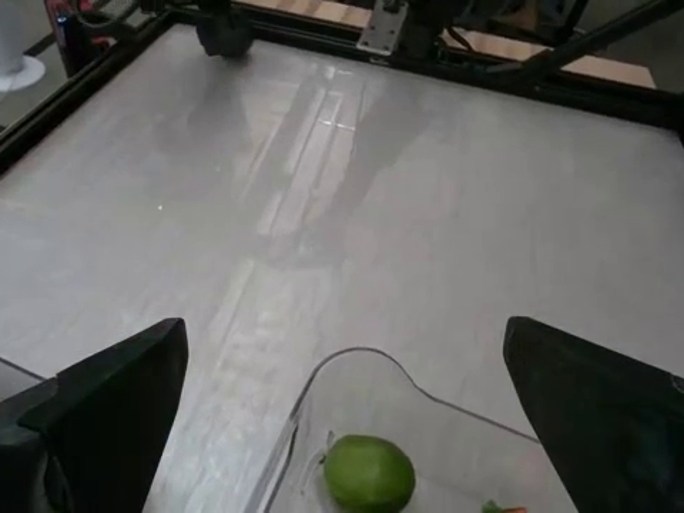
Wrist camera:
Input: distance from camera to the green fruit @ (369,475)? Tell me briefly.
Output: Looks like 25 cm.
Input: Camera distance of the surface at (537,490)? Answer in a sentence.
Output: I'd say 32 cm.
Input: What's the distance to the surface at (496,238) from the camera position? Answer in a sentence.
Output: The camera is 47 cm from the surface at (496,238).
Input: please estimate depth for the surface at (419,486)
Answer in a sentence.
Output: It's about 31 cm away.
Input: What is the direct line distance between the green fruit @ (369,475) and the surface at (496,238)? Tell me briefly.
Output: ~29 cm
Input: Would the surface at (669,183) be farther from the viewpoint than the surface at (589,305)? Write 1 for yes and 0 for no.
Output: 1
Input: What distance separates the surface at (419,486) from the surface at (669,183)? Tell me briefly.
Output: Just about 49 cm.
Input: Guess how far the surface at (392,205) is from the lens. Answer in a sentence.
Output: The depth is 48 cm.
